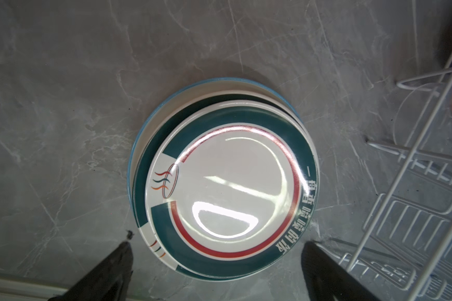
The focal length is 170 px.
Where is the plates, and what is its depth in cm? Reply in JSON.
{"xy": [226, 194], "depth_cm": 19.7}
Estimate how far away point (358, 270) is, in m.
0.282
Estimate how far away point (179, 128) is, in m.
0.155
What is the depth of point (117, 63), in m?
0.171
